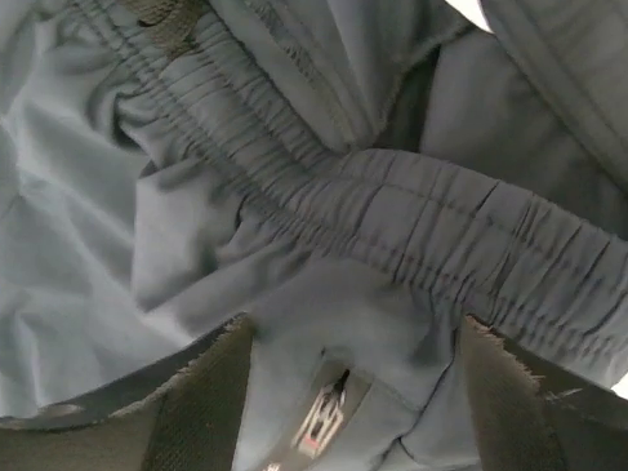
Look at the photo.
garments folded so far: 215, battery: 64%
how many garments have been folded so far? 215 garments
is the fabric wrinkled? yes, it's bunched up and creased.
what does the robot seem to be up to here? it seems to be handling a piece of clothing, maybe to pick it up or fold it.
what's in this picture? a close-up of a crumpled grey garment with a gathered elastic band and a zip, with two dark blurry gripper fingers at the bottom edge.
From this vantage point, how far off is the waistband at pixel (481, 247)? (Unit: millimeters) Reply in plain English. Close to 141 mm.
